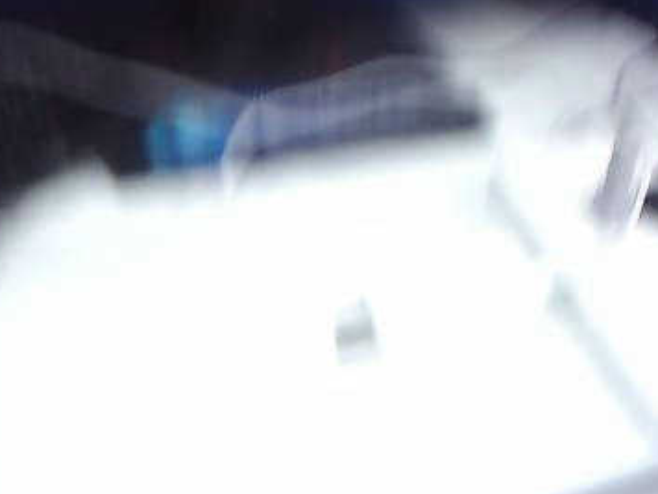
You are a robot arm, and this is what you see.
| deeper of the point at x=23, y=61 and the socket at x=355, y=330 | The point at x=23, y=61 |
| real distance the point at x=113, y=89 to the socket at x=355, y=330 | 21.5 centimetres |
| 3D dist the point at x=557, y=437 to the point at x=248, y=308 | 13.8 centimetres |
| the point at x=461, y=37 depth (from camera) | 60.9 centimetres |
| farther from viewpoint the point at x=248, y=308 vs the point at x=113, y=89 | The point at x=113, y=89 |
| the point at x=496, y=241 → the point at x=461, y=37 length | 24.5 centimetres |
